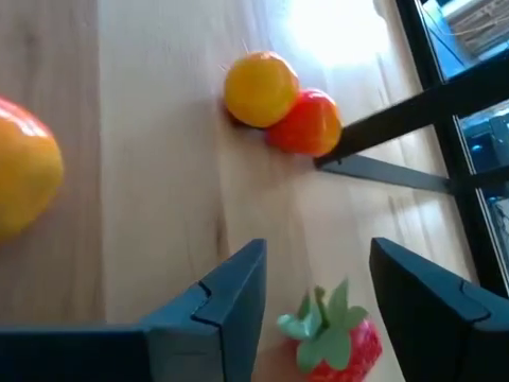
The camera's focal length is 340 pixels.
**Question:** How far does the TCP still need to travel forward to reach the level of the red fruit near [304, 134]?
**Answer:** 0.057 m

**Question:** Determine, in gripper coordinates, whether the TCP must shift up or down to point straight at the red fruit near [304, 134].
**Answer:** up

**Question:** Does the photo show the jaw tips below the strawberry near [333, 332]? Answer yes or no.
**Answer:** no

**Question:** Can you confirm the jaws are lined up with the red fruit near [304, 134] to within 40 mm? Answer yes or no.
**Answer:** yes

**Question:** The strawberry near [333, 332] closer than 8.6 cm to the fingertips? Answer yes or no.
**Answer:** yes

